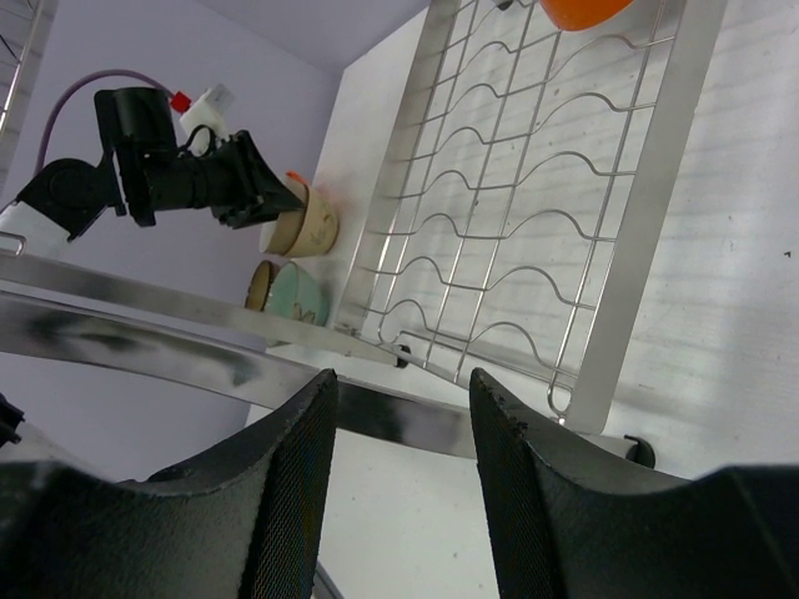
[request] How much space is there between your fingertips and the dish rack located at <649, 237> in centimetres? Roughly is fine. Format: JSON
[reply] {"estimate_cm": 16}
